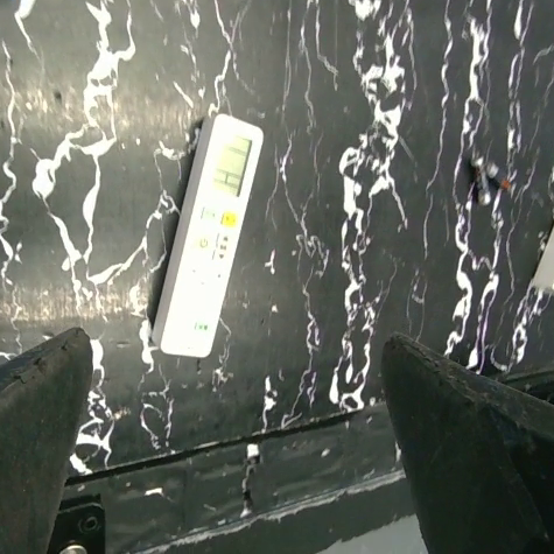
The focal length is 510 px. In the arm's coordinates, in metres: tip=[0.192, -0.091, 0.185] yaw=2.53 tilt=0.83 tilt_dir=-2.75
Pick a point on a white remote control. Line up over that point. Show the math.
White remote control: pixel (229, 146)
Where the gripper would land: (88, 257)
Offset right in the image ≈ 0.083 m
Offset up in the image ≈ 0.064 m
Image right, in the arm's axes = (cos(yaw), sin(yaw)) = (cos(2.53), sin(2.53)) = (-0.819, 0.574)
Image up, in the arm's axes = (-sin(yaw), cos(yaw)) = (-0.574, -0.819)
Move = offset right * image right + offset up * image up = 0.083 * (-0.819, 0.574) + 0.064 * (-0.574, -0.819) = (-0.105, -0.005) m
Target = tip + move = (0.192, -0.091) + (-0.105, -0.005) = (0.087, -0.096) m
Distance to move = sqrt((-0.105)^2 + (-0.005)^2) = 0.105 m
Lined up to begin with (within 0.02 m)? 0.105 >= 0.02, so no
